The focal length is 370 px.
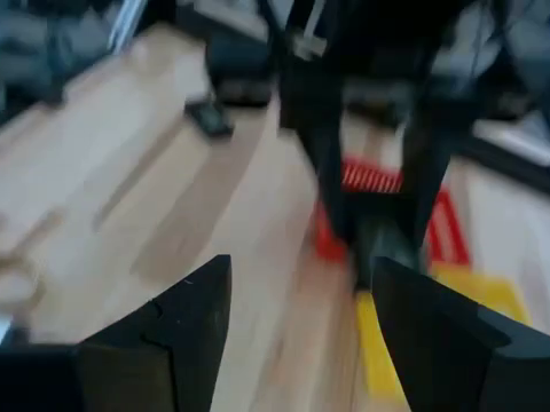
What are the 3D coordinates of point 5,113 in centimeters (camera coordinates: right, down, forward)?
(-27.9, -9.5, 37.5)

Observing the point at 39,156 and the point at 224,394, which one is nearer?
the point at 224,394

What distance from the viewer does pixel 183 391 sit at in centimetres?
6.5

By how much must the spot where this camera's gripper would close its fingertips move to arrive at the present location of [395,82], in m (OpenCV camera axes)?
(0.054, -0.083, 0.084)

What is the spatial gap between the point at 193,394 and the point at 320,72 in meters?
0.15

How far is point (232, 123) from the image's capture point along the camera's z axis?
0.48 m

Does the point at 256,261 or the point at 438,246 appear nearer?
the point at 256,261

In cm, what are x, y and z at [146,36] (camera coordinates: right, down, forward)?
(-19.4, -25.6, 55.4)

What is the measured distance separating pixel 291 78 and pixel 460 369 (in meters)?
0.15

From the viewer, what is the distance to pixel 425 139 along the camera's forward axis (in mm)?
186

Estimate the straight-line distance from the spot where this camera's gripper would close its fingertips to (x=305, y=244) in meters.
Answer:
0.28

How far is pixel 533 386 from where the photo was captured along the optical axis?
50mm

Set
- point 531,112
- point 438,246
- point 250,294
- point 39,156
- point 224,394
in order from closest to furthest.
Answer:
point 531,112, point 224,394, point 250,294, point 39,156, point 438,246

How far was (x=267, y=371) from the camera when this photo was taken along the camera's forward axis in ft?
0.95

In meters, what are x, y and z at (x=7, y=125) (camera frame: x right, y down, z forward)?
(-0.271, -0.082, 0.367)

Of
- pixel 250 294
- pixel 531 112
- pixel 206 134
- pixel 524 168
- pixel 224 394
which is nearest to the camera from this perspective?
pixel 531 112

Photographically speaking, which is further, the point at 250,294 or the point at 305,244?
the point at 305,244

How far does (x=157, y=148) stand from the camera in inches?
16.18

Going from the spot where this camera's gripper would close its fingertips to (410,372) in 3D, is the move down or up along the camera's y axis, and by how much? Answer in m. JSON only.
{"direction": "down", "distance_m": 0.018}

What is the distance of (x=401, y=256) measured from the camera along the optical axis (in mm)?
173

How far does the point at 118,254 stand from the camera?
315mm

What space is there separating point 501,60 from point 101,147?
35.8 cm

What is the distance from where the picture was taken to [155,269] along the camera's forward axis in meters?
0.32

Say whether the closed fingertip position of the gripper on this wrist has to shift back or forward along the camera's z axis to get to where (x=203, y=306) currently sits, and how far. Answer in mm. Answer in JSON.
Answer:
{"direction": "back", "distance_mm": 35}

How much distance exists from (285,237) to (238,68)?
0.23 meters

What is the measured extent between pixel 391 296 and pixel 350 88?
0.434ft

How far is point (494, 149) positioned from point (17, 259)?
669 mm
